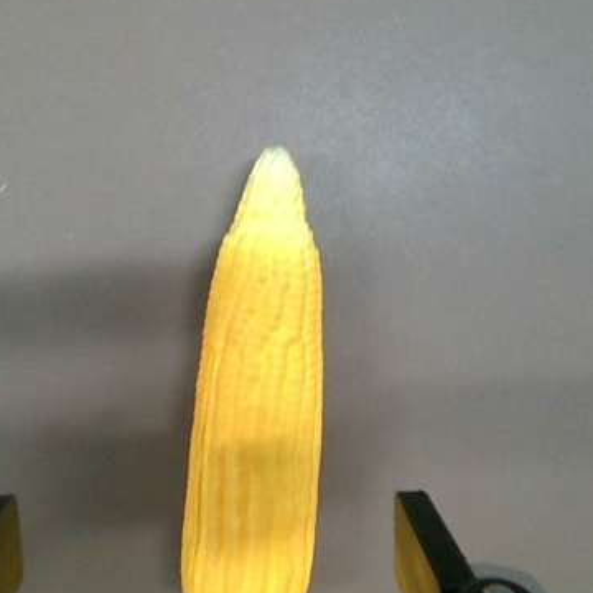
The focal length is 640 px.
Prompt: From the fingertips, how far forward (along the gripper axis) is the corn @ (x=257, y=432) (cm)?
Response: 5.3 centimetres.

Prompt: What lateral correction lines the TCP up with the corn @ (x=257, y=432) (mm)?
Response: 14 millimetres to the right.

